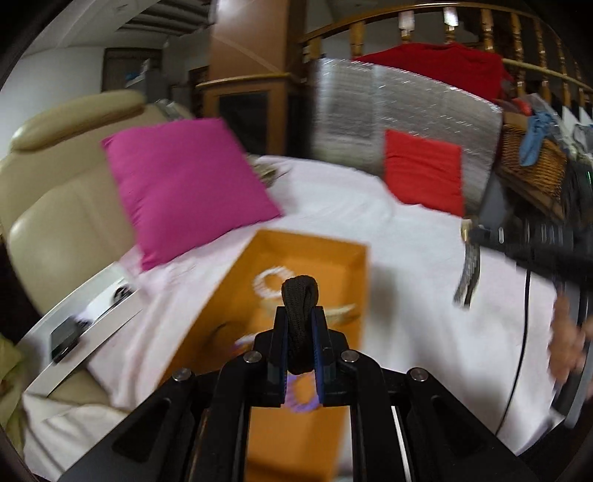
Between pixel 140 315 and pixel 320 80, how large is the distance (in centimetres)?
114.8

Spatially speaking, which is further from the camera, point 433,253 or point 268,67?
point 268,67

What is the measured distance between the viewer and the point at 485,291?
36.9cm

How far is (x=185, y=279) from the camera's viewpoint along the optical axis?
38.4cm

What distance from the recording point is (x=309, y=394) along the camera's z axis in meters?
0.234

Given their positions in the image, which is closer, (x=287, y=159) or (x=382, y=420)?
(x=382, y=420)

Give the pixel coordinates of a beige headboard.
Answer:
(55, 207)

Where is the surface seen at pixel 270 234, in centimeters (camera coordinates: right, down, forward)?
(-4.6, -3.6, 41.6)

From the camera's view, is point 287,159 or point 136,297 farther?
point 287,159

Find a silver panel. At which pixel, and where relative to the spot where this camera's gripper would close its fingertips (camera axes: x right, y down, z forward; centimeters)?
(389, 118), offset (44.7, -68.6, 75.5)

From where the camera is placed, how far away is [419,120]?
0.837m

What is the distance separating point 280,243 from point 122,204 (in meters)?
0.364

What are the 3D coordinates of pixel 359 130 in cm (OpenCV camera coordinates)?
(31.2, -60.7, 96.8)

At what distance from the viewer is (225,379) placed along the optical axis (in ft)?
0.217

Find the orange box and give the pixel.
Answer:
[334,256]

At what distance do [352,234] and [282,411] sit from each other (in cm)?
42.3

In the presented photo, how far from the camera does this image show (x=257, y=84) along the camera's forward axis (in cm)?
76.3

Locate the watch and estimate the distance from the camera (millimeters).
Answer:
[467, 271], 194 millimeters

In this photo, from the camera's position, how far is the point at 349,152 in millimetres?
1050

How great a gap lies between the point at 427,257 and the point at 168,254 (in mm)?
572

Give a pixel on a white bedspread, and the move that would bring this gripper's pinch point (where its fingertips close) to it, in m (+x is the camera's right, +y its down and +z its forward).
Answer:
(418, 297), offset (0.221, 0.042, 0.235)

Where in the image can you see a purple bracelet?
(299, 406)

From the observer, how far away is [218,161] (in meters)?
0.491
